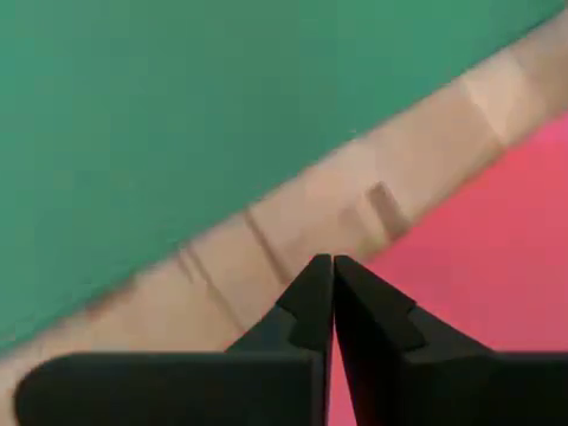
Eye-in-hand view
Please report the distance between the lens and the spot at pixel (259,232). Give it in millimeters. Just the number.
134
Which is farther away in this picture, the spot at pixel (309,349) or the spot at pixel (162,324)?
spot at pixel (162,324)
Depth reading at the spot at pixel (131,256) (millimeters)? Just the number.
132
From this vantage point, how far off is the spot at pixel (28,202) (millimeters)? Just the number.
133
